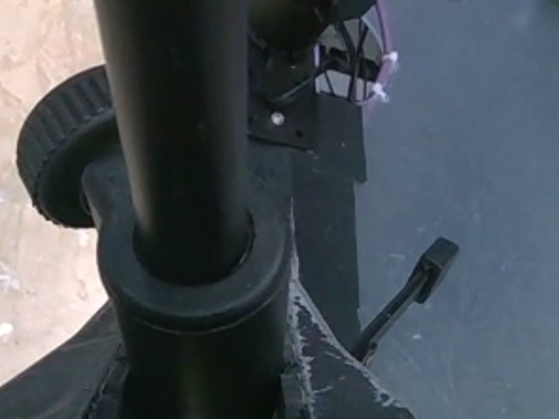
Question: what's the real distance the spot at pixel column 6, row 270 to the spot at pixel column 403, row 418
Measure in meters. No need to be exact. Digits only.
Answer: 0.40

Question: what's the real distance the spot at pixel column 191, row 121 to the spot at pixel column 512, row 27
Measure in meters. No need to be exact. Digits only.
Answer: 0.74

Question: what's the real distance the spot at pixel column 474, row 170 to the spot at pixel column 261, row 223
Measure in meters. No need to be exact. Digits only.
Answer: 0.59

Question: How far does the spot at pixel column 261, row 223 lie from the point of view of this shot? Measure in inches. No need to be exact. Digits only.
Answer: 3

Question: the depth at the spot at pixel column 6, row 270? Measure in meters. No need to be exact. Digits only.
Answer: 0.45

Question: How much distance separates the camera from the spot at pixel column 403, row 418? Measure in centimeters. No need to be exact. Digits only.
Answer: 8

